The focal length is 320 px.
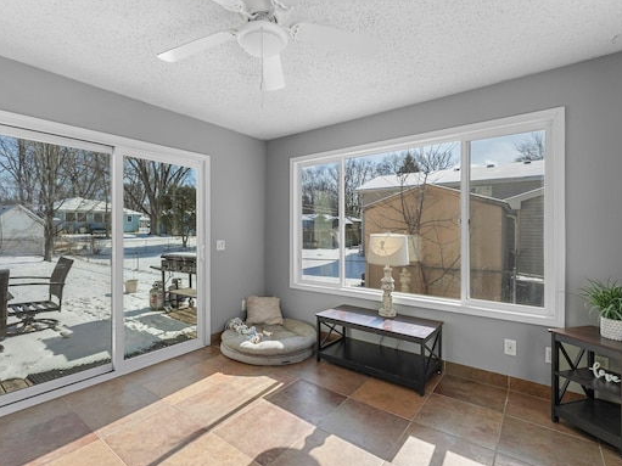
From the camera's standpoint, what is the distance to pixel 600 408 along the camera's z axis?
2.33 metres

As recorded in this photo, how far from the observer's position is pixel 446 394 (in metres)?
2.69

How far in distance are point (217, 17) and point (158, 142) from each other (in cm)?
166

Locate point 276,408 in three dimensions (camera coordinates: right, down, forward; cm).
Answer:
(-27, 132, 240)

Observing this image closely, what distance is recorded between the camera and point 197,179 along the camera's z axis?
11.7 feet

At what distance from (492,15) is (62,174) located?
323 cm

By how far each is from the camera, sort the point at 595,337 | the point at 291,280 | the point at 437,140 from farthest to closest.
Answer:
1. the point at 291,280
2. the point at 437,140
3. the point at 595,337

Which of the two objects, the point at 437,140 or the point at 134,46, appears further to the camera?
the point at 437,140

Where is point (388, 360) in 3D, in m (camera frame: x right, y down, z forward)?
(0.72, 1.20, 3.08)

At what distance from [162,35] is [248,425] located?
2.63 meters

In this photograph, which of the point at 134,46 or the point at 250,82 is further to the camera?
the point at 250,82

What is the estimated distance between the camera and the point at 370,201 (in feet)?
11.9

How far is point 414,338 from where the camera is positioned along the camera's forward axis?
2.67m

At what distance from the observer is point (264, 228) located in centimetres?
440

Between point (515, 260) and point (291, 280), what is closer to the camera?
point (515, 260)

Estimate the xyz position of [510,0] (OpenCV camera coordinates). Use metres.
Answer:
(1.07, -1.25, 1.84)

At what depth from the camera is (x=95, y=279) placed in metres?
2.71

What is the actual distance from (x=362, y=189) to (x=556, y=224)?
5.70ft

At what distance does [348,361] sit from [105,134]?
302 cm

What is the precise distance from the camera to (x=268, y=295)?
4.34 m

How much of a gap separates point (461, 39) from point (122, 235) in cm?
307

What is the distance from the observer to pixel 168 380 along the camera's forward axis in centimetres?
278

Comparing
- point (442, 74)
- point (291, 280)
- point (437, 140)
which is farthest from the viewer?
point (291, 280)
